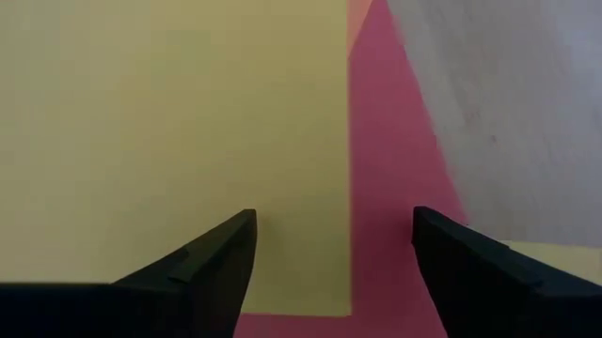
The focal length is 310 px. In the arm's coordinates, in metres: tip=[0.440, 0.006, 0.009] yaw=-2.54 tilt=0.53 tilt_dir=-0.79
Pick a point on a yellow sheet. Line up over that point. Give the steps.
Yellow sheet: pixel (169, 141)
Where the gripper would land: (331, 221)
Offset right in the image ~ -0.066 m
Offset up in the image ~ 0.033 m
Image right, in the arm's axes = (cos(yaw), sin(yaw)) = (cos(-2.54), sin(-2.54)) = (-0.824, -0.566)
Image up, in the arm's axes = (-sin(yaw), cos(yaw)) = (0.566, -0.824)
Move = offset right * image right + offset up * image up = -0.066 * (-0.824, -0.566) + 0.033 * (0.566, -0.824) = (0.073, 0.010) m
New position = tip + move = (0.440, 0.006) + (0.073, 0.010) = (0.513, 0.016) m
Length of the move = sqrt(0.073**2 + 0.010**2) = 0.074 m
Already lined up (within 0.02 m)? 0.074 >= 0.02, so no
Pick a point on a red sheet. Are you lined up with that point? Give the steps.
Red sheet: pixel (386, 188)
Where the gripper would land: (331, 221)
Offset right in the image ~ 0.021 m
Offset up in the image ~ 0.013 m
Image right, in the arm's axes = (cos(yaw), sin(yaw)) = (cos(-2.54), sin(-2.54)) = (-0.824, -0.566)
Image up, in the arm's axes = (-sin(yaw), cos(yaw)) = (0.566, -0.824)
Move = offset right * image right + offset up * image up = 0.021 * (-0.824, -0.566) + 0.013 * (0.566, -0.824) = (-0.010, -0.023) m
New position = tip + move = (0.440, 0.006) + (-0.010, -0.023) = (0.430, -0.017) m
Length of the move = sqrt((-0.010)**2 + (-0.023)**2) = 0.025 m
Lined up (within 0.02 m)? 0.025 >= 0.02, so no
